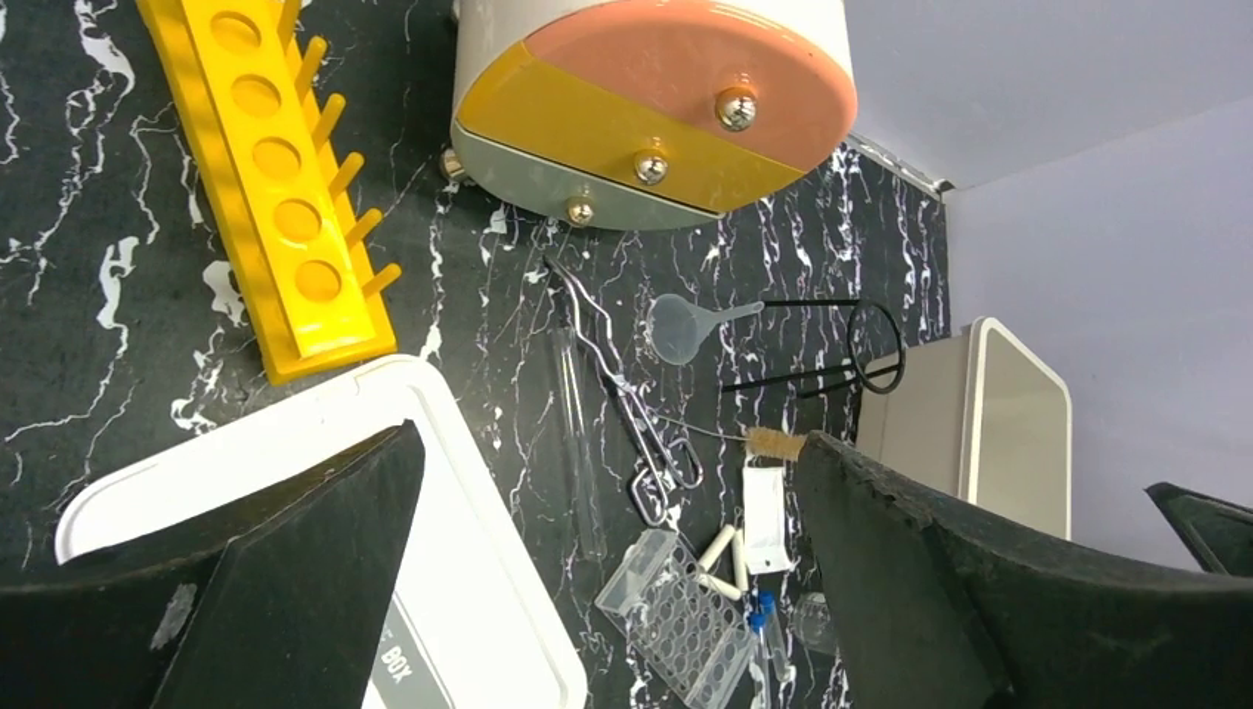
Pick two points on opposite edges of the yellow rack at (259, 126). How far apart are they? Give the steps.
Actual size ≈ 7.6 cm
Opposite edges: (209, 195), (333, 152)
Size in pixels = sqrt((333 - 209)^2 + (195 - 152)^2) = 131 px
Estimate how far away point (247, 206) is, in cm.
30.5
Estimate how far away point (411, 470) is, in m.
0.144
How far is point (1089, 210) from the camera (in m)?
0.800
